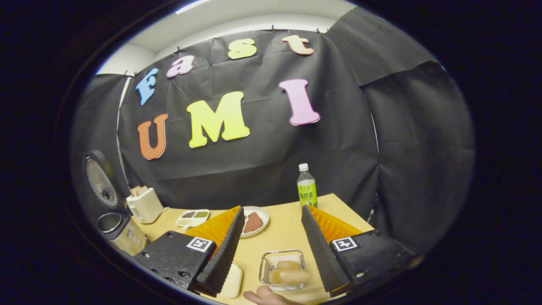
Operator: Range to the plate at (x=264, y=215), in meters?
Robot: 0.470 m
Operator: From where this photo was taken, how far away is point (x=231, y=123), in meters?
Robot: 0.700 m
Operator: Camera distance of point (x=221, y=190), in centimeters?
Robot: 69.3 cm
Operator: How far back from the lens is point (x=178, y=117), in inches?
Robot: 26.1 in
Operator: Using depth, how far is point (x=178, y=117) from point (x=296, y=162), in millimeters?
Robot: 770 mm
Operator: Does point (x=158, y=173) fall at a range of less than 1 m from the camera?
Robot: yes
